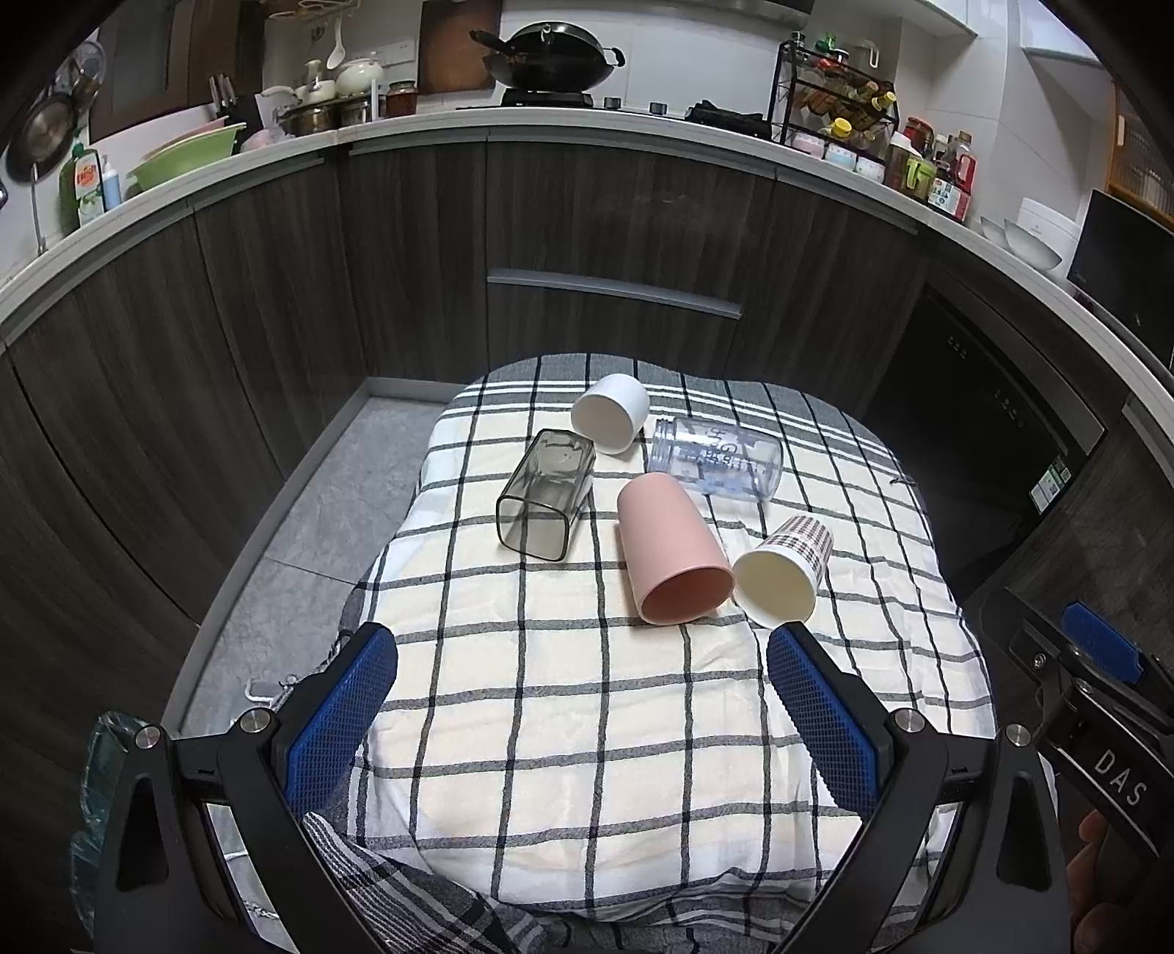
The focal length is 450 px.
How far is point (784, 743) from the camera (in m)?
0.269
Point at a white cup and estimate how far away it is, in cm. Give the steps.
Pixel: (610, 422)
Opposite edges: (588, 389), (639, 433)
Apparent span = √((639 - 588)² + (433 - 389)²) = 67 px
Real span ≈ 6.4 cm
Distance from the camera = focal length × real span / apparent span = 450 × 6.4 / 67 = 43.0 cm
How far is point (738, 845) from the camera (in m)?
0.219
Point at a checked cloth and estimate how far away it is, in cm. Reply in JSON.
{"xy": [587, 696], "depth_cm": 29.2}
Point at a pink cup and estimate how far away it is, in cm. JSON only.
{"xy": [672, 551], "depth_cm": 30.4}
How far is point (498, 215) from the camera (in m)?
0.838
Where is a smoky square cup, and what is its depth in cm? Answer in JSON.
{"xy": [547, 495], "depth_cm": 33.1}
